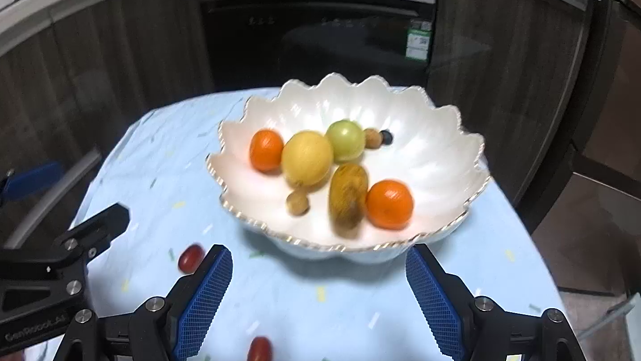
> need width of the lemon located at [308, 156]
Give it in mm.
52
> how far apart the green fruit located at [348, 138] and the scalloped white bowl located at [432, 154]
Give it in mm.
105
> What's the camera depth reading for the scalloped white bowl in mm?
310
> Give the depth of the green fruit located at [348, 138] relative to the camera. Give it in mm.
300
